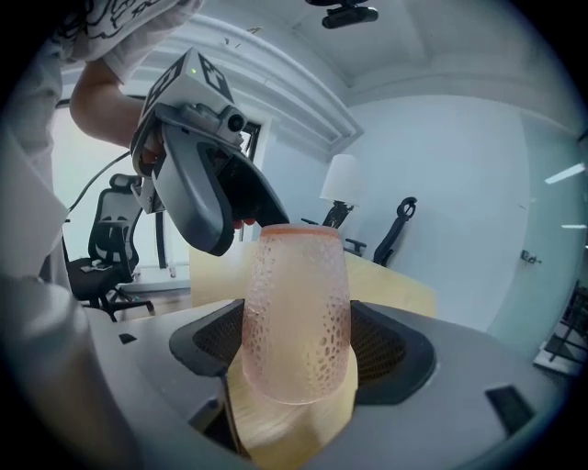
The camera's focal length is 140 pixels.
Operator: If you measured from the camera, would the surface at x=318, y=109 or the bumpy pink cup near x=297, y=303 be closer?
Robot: the bumpy pink cup near x=297, y=303
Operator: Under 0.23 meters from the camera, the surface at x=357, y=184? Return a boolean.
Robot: false
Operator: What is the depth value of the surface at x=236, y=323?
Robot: 0.069 meters
